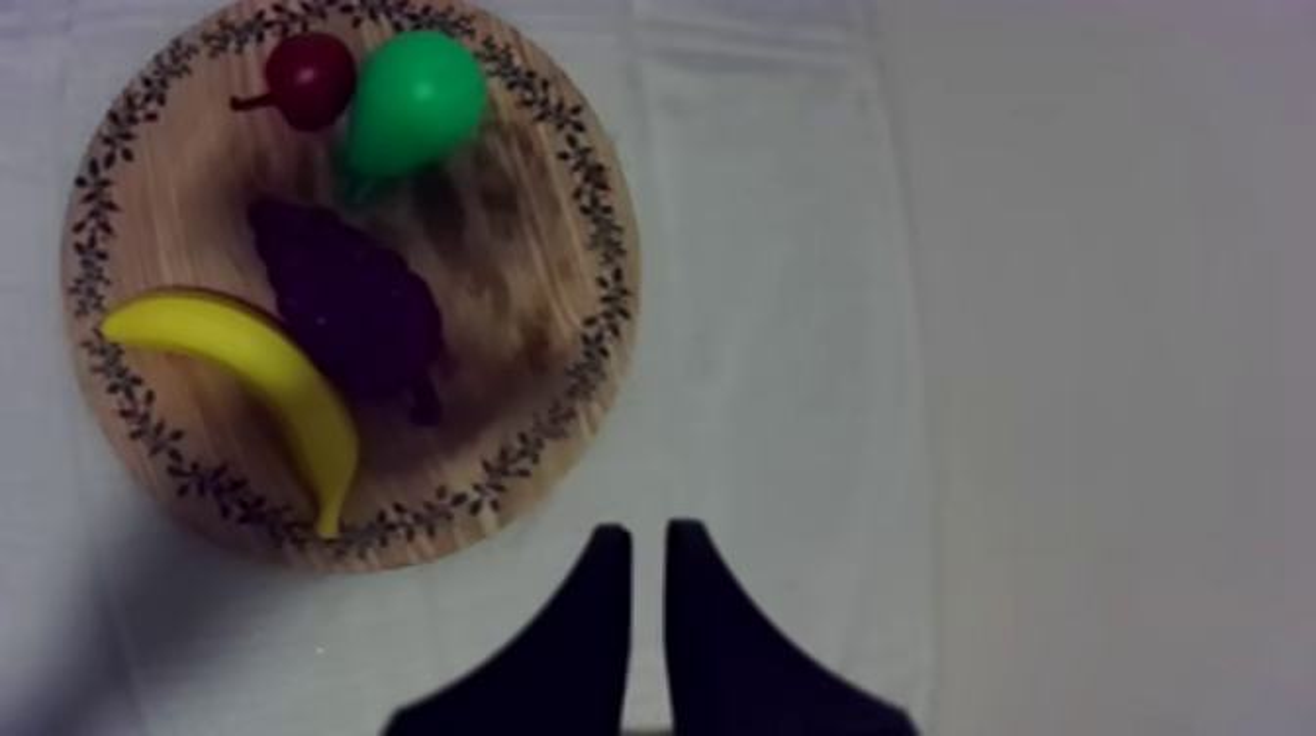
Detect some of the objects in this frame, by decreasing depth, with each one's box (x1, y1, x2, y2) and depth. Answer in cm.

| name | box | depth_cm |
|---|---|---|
| white cloth | [0, 0, 934, 736] | 47.0 |
| round wooden board | [63, 0, 638, 572] | 39.3 |
| yellow banana | [102, 290, 358, 538] | 31.5 |
| green pear | [343, 31, 488, 202] | 31.5 |
| purple grape bunch | [247, 198, 448, 425] | 30.8 |
| red cherry | [231, 33, 356, 131] | 30.4 |

